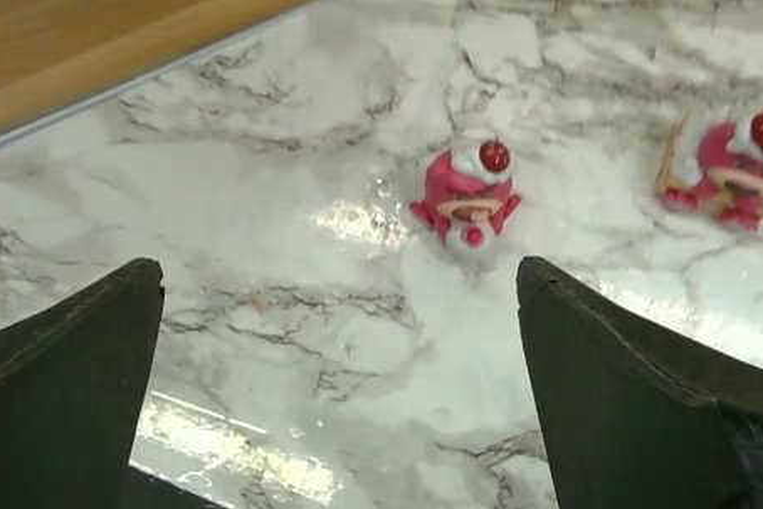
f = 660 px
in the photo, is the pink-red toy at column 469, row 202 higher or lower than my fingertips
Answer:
higher
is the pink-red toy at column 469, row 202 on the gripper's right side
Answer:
yes
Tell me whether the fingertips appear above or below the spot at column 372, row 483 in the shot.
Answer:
above
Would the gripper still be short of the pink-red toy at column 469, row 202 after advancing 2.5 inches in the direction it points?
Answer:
yes
